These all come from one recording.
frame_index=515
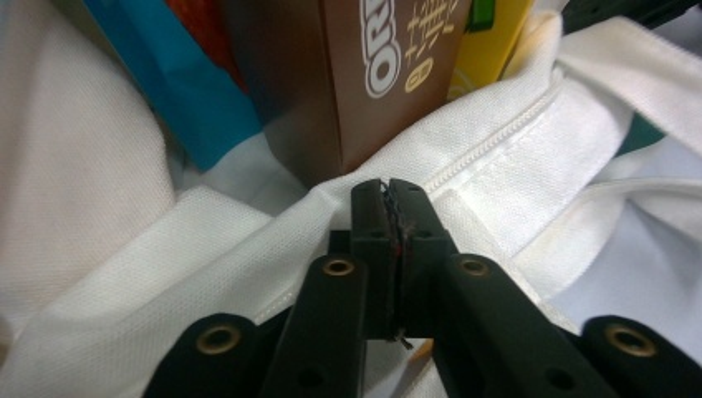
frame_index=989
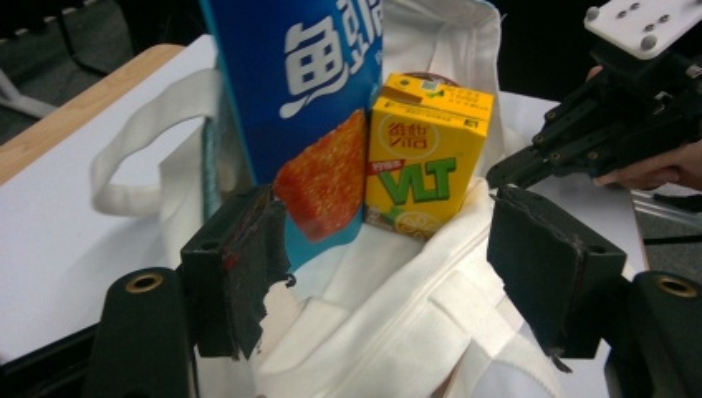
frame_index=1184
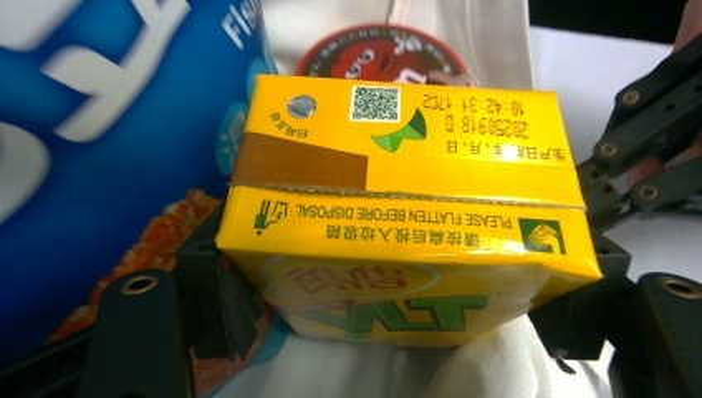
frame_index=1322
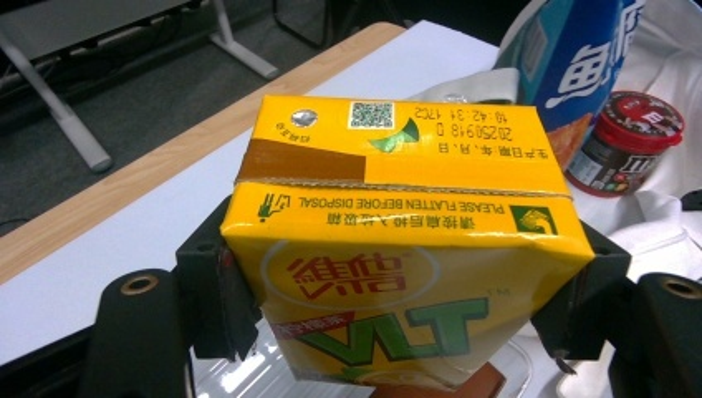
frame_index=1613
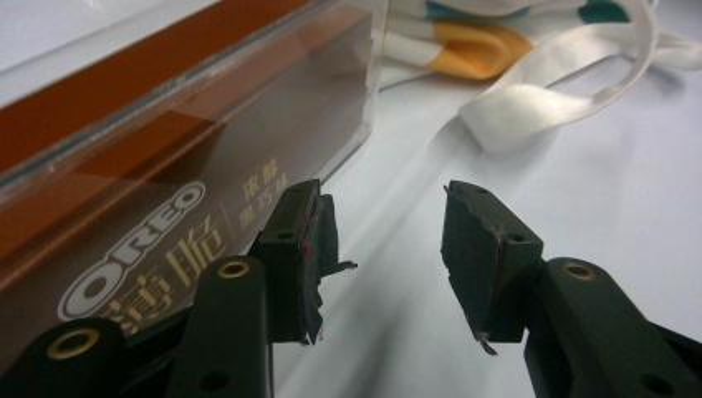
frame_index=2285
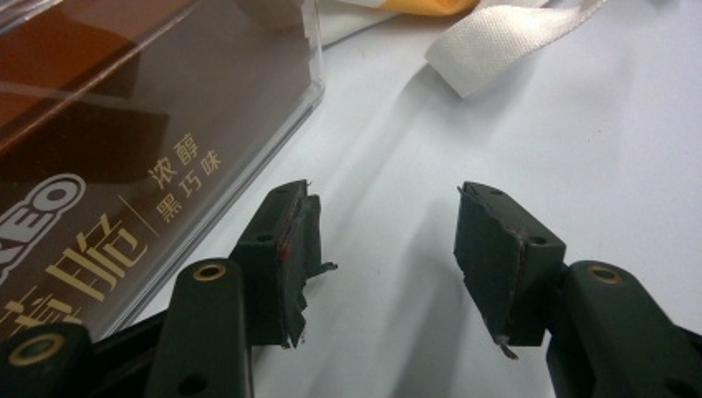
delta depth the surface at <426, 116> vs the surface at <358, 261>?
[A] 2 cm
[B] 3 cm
B
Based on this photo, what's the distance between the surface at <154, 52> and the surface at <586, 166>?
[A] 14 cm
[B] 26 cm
A
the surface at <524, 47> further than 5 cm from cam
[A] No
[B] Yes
B
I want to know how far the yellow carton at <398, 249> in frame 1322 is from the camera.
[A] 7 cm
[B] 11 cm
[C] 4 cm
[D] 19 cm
A
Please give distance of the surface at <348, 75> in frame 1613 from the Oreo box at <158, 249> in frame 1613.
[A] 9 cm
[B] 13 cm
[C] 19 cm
A
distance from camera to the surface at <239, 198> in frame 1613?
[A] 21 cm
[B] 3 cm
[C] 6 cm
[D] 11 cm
D
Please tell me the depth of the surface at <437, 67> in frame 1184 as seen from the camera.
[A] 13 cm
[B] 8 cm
A
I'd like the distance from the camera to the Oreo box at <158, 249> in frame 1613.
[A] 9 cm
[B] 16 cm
A
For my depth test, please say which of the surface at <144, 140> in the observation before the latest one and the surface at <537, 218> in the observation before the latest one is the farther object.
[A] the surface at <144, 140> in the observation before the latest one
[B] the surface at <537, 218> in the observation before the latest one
B
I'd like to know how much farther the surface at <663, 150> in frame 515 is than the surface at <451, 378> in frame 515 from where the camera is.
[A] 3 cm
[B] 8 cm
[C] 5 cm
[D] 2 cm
B
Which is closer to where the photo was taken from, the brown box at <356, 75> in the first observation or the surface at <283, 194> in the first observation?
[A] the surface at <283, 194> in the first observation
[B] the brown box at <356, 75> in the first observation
B
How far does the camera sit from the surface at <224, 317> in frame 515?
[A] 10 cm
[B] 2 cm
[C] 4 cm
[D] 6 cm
D
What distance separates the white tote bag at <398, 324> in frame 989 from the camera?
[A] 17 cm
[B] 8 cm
A
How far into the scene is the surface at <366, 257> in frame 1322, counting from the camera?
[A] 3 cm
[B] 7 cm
B
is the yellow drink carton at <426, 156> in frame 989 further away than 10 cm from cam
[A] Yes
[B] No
A
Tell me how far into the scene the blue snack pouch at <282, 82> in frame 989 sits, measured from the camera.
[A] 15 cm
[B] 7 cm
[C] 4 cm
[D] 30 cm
A
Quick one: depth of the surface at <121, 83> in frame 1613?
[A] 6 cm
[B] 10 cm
B
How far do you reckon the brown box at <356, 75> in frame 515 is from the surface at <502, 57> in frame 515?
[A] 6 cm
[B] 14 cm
A
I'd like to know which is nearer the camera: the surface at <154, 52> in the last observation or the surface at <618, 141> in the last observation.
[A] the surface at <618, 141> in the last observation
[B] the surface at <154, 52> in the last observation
B
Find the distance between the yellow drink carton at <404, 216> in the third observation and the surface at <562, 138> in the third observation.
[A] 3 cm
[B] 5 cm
A
